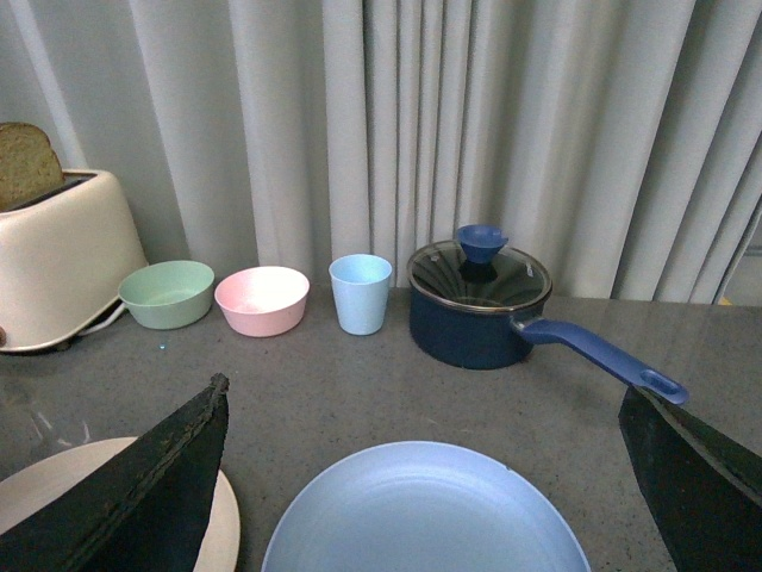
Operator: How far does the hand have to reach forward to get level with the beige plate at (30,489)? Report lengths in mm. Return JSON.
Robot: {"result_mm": 168}
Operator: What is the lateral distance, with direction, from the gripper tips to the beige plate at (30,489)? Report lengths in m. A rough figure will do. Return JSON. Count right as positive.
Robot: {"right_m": -0.29}
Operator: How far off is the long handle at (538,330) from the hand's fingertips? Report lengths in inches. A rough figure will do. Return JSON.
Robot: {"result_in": 16}
